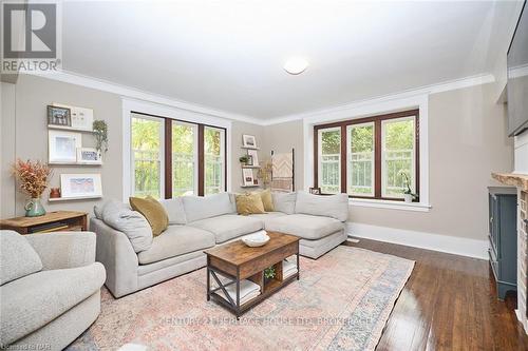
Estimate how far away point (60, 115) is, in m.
2.89
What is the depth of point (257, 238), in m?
2.29
